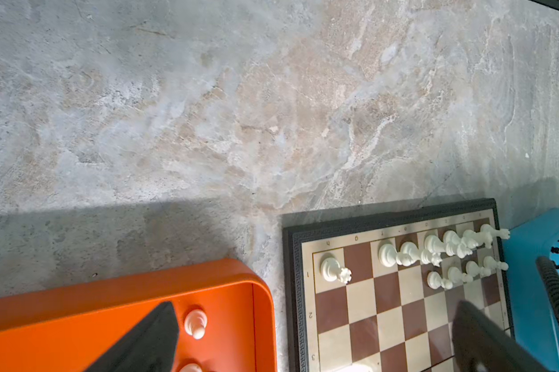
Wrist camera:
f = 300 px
The lateral shift required before the jaws line up with the board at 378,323 is 6.2 cm to the right.
The bare brown square at 331,301 lies ahead of the gripper tips, along the gripper axis, by 11.5 cm.
Measured against the claw, the orange tray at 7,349 lies left.
To line the gripper up with the orange tray in its own frame, it must move 9.5 cm down.
In the photo, the bare brown square at 331,301 is found to the right of the gripper.
